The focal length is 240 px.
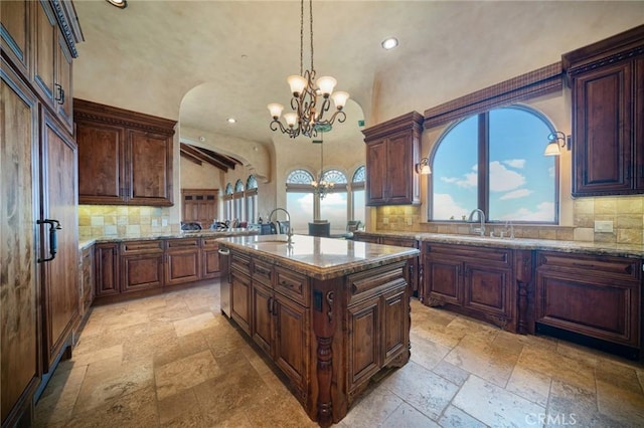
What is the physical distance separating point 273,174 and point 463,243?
6.56 m

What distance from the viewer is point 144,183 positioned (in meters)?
3.67

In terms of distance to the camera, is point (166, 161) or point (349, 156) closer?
point (166, 161)

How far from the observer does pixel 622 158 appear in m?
2.09

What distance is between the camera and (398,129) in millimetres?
3797

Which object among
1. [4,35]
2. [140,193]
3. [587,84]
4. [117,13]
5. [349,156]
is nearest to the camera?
[4,35]

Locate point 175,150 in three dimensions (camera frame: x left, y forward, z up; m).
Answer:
(2.42, 4.03, 1.06)

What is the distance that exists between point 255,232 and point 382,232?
8.13 feet

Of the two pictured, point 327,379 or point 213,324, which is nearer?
point 327,379

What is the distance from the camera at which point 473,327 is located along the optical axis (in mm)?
2582

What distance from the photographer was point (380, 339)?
1657 mm

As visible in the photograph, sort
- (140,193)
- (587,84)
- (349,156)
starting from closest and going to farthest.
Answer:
(587,84) → (140,193) → (349,156)

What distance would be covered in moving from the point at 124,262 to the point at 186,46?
3.11m

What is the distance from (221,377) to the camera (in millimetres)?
1806

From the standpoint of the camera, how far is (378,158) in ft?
13.5

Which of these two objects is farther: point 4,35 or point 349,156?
point 349,156

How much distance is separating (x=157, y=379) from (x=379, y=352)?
5.35 ft

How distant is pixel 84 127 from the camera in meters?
3.24

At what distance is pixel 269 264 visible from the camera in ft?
5.90

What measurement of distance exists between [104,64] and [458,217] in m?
5.51

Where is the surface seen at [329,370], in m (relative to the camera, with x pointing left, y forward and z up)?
(-0.04, 1.40, -0.90)

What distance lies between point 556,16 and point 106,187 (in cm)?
579

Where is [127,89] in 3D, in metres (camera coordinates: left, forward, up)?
(2.91, 3.65, 1.86)
